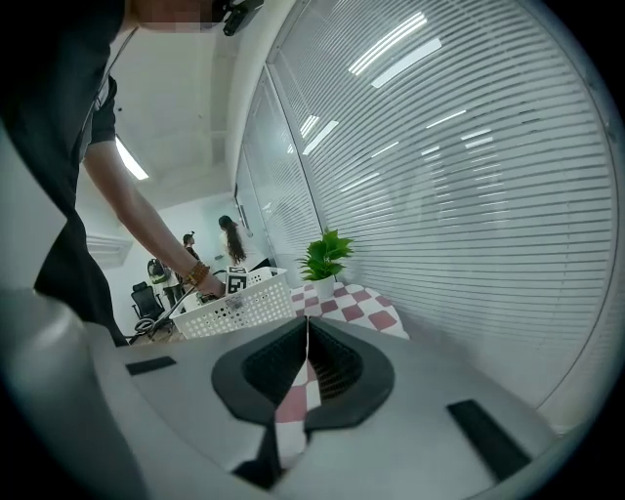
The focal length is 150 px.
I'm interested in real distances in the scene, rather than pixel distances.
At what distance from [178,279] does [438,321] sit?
3505 millimetres

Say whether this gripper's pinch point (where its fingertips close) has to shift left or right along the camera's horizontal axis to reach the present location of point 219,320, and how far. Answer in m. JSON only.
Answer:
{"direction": "left", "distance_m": 0.227}

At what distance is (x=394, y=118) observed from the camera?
0.333 metres

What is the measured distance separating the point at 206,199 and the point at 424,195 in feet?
13.160

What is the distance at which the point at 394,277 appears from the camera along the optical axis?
1.737 feet

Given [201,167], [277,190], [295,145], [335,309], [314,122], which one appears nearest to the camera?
[335,309]

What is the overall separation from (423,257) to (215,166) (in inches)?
174.52

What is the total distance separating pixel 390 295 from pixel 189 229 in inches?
152.30

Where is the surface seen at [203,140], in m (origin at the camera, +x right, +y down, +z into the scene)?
(-2.179, -2.131, 2.235)

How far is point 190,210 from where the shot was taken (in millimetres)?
2843

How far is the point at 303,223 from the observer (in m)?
0.964

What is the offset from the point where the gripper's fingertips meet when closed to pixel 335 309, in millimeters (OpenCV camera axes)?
(102, 195, 428)

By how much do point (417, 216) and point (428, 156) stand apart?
178mm

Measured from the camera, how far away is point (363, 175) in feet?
1.660

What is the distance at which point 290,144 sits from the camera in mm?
805

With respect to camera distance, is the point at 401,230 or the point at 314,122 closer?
the point at 401,230

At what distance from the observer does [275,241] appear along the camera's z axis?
5.133 ft

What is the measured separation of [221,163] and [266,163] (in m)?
3.139

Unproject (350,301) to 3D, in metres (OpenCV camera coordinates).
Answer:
(0.158, 0.226, 0.556)

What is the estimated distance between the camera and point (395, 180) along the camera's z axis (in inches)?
16.41

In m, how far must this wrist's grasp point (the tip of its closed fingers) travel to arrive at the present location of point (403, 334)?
0.364

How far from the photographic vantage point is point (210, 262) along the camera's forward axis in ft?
9.877

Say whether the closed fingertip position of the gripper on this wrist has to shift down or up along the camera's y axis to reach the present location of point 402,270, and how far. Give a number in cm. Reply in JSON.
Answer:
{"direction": "down", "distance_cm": 4.1}

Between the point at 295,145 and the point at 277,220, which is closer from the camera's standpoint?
the point at 295,145

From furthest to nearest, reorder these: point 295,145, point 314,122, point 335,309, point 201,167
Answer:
point 201,167 > point 295,145 > point 314,122 > point 335,309

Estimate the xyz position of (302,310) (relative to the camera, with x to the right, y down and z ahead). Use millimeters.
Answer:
(-36, 280, 598)

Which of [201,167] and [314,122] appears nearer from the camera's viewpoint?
[314,122]
